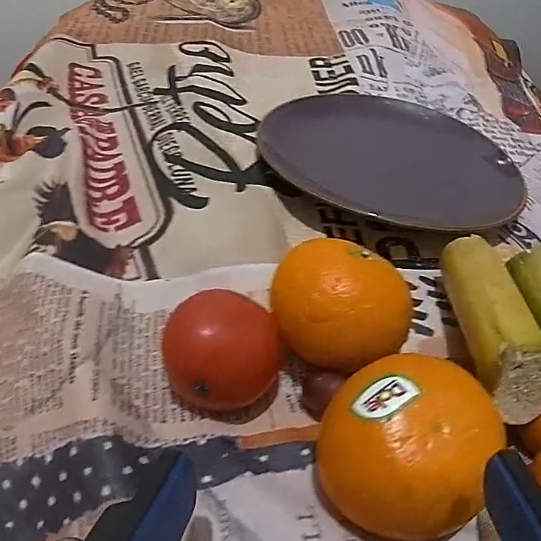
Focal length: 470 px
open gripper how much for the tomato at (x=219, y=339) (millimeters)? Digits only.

46

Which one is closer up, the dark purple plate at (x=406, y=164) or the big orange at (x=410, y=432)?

big orange

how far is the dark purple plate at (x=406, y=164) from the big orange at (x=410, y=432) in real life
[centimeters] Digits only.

24.4

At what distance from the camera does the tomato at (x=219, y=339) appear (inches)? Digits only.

6.7

